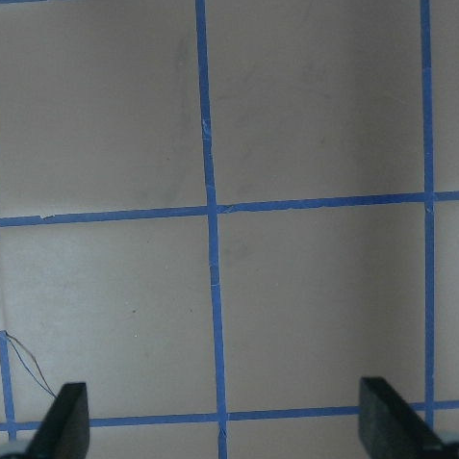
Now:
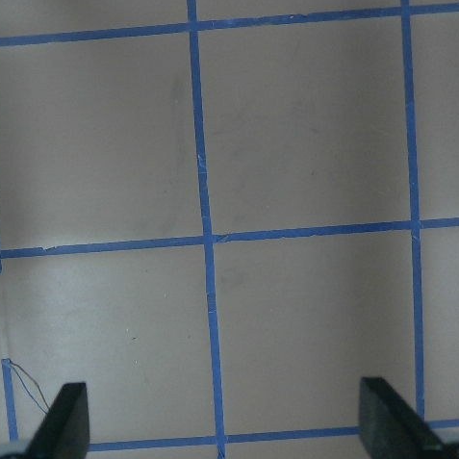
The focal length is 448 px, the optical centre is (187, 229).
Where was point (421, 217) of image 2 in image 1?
[436, 189]
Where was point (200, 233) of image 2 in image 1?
[204, 203]
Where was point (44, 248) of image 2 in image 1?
[42, 217]
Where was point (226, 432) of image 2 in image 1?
[228, 409]
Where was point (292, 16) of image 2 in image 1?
out of view
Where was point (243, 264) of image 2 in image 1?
[249, 235]
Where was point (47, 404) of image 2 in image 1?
[44, 379]
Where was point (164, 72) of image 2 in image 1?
[168, 32]
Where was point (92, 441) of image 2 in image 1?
[92, 416]
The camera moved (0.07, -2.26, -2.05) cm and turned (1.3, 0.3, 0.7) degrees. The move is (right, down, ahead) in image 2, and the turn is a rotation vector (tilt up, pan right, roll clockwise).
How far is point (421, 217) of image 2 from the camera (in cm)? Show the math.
In image 1: (436, 189)
Lens distortion: small
With the camera's turn undone = (436, 189) rotated by (-1.3, -0.3, -0.7) degrees = (432, 196)
Disparity in y = 196 - 217 = -21 px
Pixels from centre = 196 - 229 = -33 px
Depth = (focal length × move down - pixels from centre × move ahead) / disparity = (448 × (-2.26) - (-33) × (-2.05)) / (-21) = (-1012.48 - 67.65) / (-21) = -1080.13 / (-21) = 51.4 cm
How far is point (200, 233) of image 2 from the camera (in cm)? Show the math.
In image 1: (204, 203)
Lens distortion: small
With the camera's turn undone = (204, 203) rotated by (-1.3, -0.3, -0.7) degrees = (201, 213)
Disparity in y = 213 - 233 = -20 px
Pixels from centre = 213 - 229 = -16 px
Depth = (focal length × move down - pixels from centre × move ahead) / disparity = (448 × (-2.26) - (-16) × (-2.05)) / (-20) = (-1012.48 - 32.8) / (-20) = -1045.28 / (-20) = 52.3 cm
